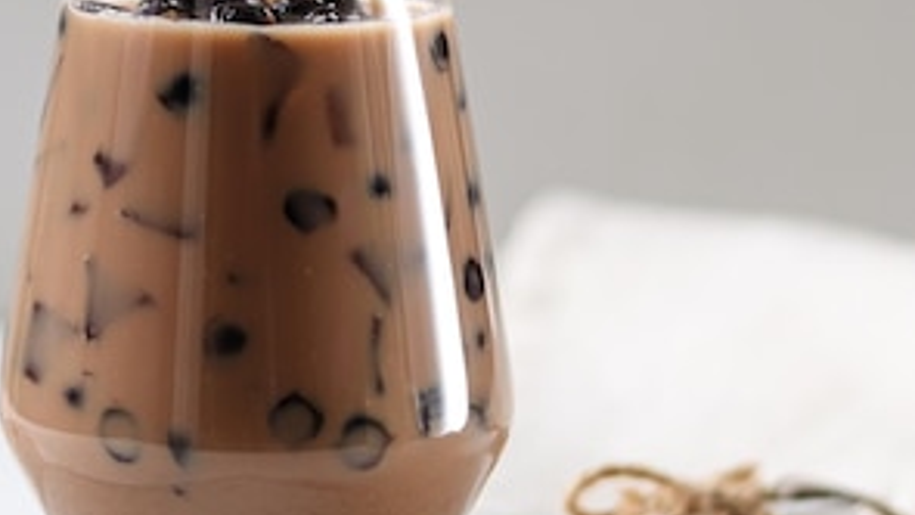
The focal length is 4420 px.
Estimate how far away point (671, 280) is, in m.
1.08
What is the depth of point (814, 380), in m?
1.00
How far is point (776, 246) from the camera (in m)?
1.06
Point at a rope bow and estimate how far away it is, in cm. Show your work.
Location: (677, 507)
Opposite edges: (566, 497), (817, 494)
Size in the image = √((817 - 566)² + (497 - 494)²) = 251 px
Actual size ≈ 4.7 cm
Depth = focal length × actual size / size in the image = 4420 × 4.7 / 251 = 82.8 cm
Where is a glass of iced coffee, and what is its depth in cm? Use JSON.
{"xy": [255, 290], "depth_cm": 70.2}
